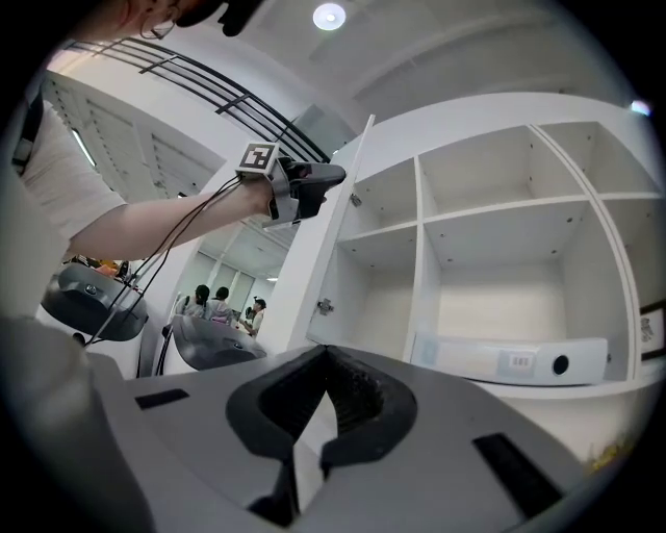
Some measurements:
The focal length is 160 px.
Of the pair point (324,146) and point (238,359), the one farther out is point (324,146).
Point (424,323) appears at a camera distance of 0.28 metres.
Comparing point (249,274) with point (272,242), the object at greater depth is point (249,274).
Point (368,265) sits 0.61 metres from the camera.
